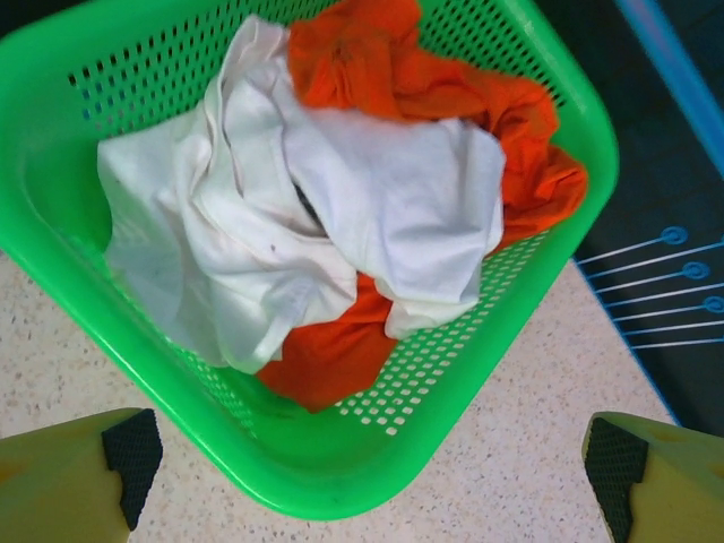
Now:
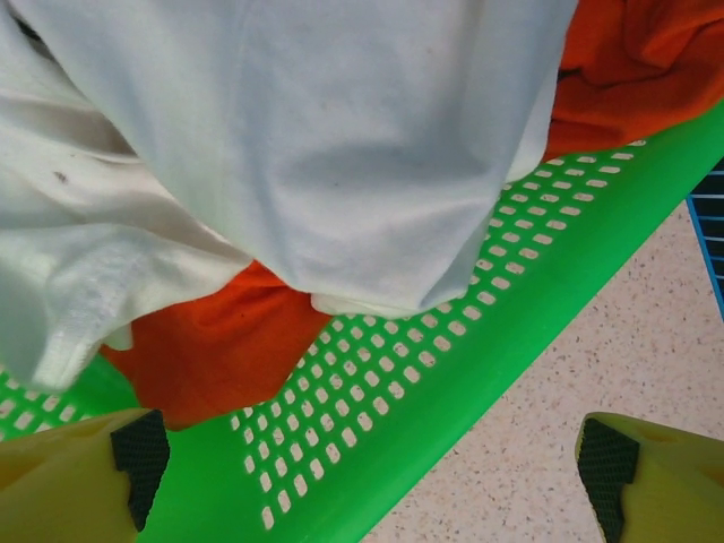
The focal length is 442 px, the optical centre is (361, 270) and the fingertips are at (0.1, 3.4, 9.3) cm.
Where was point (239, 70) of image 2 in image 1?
[376, 190]
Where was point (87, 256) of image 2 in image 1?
[288, 282]
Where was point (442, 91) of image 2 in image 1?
[454, 202]
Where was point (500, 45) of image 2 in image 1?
[476, 183]
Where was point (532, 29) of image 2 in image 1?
[488, 175]
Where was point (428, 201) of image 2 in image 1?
[457, 245]
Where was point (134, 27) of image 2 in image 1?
[338, 176]
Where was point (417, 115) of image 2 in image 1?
[445, 213]
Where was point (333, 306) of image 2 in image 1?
[403, 326]
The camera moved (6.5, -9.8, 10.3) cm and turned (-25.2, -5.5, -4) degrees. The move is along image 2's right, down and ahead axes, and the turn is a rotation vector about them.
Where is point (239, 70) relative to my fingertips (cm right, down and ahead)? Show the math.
Same point in image 1: (376, 190)
Lens distortion: small
Corrected for the turn = (376, 190) rotated by (25.2, 5.5, 4) degrees = (442, -44)
Parallax in x = 442 - 239 = 203 px
Pixels from centre = 442 - 361 = 81 px
Depth = (focal length × move right - pixels from centre × move ahead) / parallax = (442 × 6.5 - 81 × 10.3) / 203 = (2873 - 834.3) / 203 = 2038.7 / 203 = 10.0 cm
Right of the camera = (x - centre x) × depth / focal length = (239 - 361) × 10.0 / 442 = -2.8 cm
Down from the camera = (y - centre y) × depth / focal length = (70 - 270) × 10.0 / 442 = -4.5 cm
From the fingertips = (right, down, depth) - fingertips = (-2.8, -4.5, 10.0) - (0.1, 3.4, 9.3) = (-2.9, -7.9, 0.7) cm
Would the fingertips close on that exact spot? no
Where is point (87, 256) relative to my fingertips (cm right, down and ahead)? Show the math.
Same point in image 1: (288, 282)
Lens distortion: small
Corrected for the turn = (288, 282) rotated by (25.2, 5.5, 4) degrees = (334, 73)
Parallax in x = 334 - 87 = 247 px
Pixels from centre = 334 - 361 = -27 px
Depth = (focal length × move right - pixels from centre × move ahead) / parallax = (442 × 6.5 - (-27) × 10.3) / 247 = (2873 - (-278.1)) / 247 = 3151.1 / 247 = 12.8 cm
Right of the camera = (x - centre x) × depth / focal length = (87 - 361) × 12.8 / 442 = -7.9 cm
Down from the camera = (y - centre y) × depth / focal length = (256 - 270) × 12.8 / 442 = -0.4 cm
From the fingertips = (right, down, depth) - fingertips = (-7.9, -0.4, 12.8) - (0.1, 3.4, 9.3) = (-8.0, -3.8, 3.5) cm
Would the fingertips close on that exact spot? no
